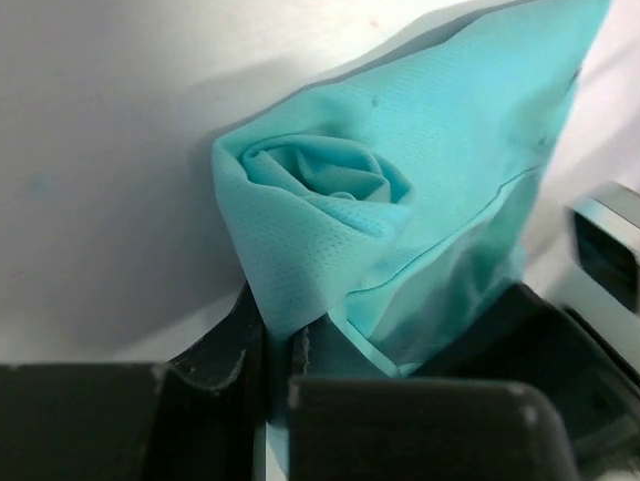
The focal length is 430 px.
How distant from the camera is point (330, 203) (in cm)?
11.5

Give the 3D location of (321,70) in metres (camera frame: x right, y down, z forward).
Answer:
(0.000, -0.051, 0.129)

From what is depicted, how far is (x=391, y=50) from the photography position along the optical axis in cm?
14.4

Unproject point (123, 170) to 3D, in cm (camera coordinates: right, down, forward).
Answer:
(-4.8, -1.7, 10.4)

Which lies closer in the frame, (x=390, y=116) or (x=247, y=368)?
(x=247, y=368)

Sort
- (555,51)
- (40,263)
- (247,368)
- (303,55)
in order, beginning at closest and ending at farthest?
(247,368), (40,263), (303,55), (555,51)

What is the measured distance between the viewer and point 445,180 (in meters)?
0.161

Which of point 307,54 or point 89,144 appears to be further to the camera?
point 307,54

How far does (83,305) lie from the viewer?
115mm

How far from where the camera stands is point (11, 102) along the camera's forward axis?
8.2 centimetres

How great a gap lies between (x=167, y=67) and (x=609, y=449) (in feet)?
0.637

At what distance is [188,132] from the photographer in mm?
111

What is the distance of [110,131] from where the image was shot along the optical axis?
97 mm

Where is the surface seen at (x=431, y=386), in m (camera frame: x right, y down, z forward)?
(0.008, 0.011, 0.033)

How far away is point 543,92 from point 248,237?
0.137 metres

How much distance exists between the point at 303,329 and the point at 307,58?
7.6 cm

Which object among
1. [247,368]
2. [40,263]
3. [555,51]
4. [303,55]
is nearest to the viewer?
[247,368]

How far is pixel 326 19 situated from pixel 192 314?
10.0 cm

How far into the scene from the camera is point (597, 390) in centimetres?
17.4

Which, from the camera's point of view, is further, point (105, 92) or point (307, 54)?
point (307, 54)

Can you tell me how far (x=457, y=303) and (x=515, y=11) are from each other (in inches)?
5.03

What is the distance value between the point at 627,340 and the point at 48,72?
23.2 centimetres

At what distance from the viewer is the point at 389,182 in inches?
5.49
